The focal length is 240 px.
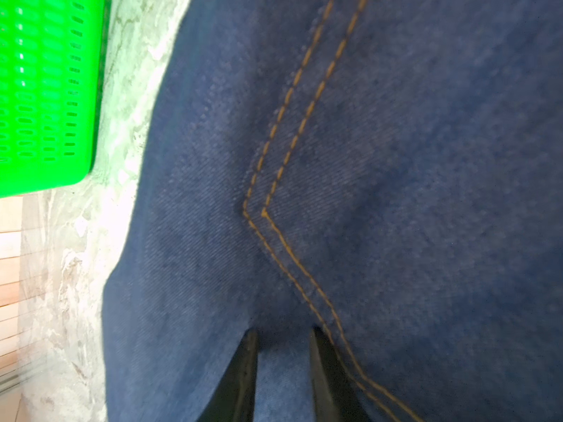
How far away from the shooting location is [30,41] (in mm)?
138

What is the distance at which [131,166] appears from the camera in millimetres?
172

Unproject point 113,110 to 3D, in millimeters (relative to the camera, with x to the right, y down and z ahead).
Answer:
(-127, -71, 179)

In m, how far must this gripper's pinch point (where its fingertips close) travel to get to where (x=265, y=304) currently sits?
0.015

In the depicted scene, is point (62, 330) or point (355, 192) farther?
point (62, 330)

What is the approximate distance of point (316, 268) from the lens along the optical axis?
0.289ft

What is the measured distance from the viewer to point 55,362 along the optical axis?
0.362 meters

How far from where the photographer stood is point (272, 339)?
9.9 centimetres

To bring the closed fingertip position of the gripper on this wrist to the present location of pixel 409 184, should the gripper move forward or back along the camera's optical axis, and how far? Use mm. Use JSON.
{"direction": "back", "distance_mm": 28}

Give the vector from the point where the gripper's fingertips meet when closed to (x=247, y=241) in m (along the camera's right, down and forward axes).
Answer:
(-0.015, -0.037, 0.007)

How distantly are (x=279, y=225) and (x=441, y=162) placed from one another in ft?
0.186

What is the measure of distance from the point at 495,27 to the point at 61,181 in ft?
0.879

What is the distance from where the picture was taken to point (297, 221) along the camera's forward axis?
8.9 centimetres

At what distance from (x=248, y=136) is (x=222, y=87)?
2.0 centimetres

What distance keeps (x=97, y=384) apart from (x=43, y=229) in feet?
0.697

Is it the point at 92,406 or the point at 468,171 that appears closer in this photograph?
the point at 468,171

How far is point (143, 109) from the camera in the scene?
156mm

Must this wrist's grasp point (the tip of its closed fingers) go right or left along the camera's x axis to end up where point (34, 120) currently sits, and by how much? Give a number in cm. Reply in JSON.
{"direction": "left", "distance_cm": 16.3}

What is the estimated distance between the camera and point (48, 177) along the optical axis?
18.2 centimetres

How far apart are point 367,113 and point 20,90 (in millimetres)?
204

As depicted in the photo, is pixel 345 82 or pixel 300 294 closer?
pixel 345 82

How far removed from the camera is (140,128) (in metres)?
0.160

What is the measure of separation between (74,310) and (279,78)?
0.352 meters

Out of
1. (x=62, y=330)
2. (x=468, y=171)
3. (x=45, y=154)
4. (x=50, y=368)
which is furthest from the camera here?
(x=50, y=368)

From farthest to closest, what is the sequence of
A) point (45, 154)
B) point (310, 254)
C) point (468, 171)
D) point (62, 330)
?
1. point (62, 330)
2. point (45, 154)
3. point (310, 254)
4. point (468, 171)

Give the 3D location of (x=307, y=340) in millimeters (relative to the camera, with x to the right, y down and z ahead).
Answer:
(10, 46, 91)

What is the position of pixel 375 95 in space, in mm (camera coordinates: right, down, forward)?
(27, -31, 66)
